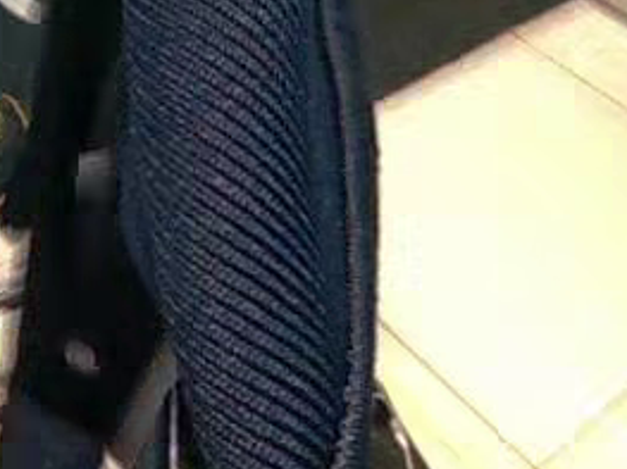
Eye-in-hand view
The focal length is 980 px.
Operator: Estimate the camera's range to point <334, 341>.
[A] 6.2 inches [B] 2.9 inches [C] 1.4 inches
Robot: [B] 2.9 inches
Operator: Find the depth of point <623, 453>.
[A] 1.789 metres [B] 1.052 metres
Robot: [B] 1.052 metres
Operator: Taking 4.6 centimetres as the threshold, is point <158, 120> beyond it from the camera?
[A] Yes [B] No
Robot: [A] Yes
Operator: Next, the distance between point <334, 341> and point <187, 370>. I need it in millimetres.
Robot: 12 millimetres
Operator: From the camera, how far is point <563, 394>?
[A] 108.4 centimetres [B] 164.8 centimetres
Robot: [A] 108.4 centimetres
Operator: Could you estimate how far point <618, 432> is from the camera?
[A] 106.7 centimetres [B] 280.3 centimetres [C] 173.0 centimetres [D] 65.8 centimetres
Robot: [A] 106.7 centimetres
